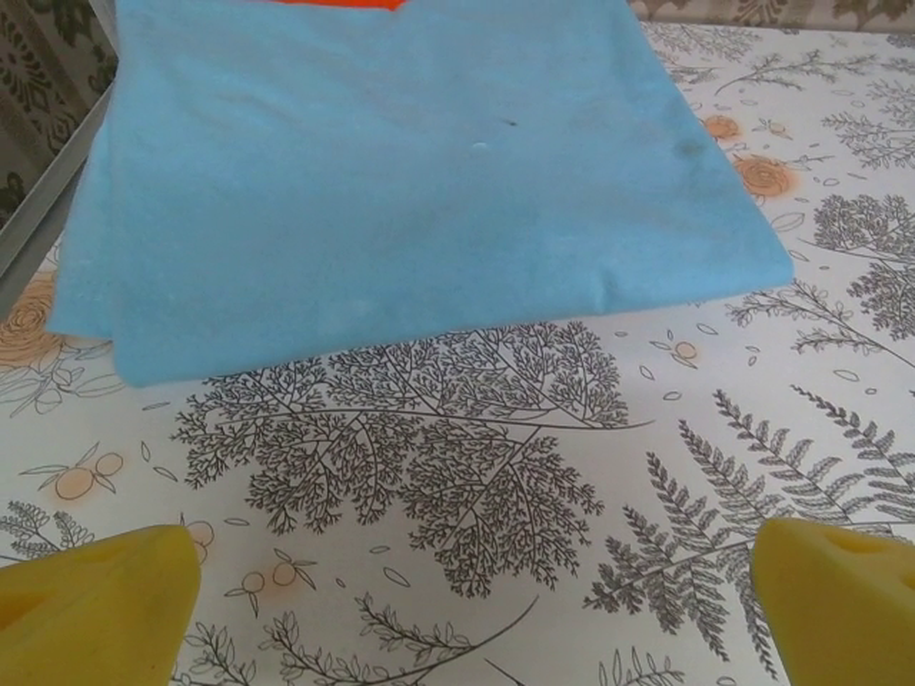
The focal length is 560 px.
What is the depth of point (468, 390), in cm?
19.9
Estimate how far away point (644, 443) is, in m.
0.188
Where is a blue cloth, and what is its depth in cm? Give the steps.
Position in the image: (316, 179)
Edge pixels: (78, 199), (694, 116)
Size in the image = √((694 − 78)² + (199 − 116)²) = 622 px
Actual size ≈ 24.6 cm
Depth = focal length × actual size ÷ size in the image = 560 × 24.6 ÷ 622 = 22.1 cm
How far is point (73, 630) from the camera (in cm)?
6.7
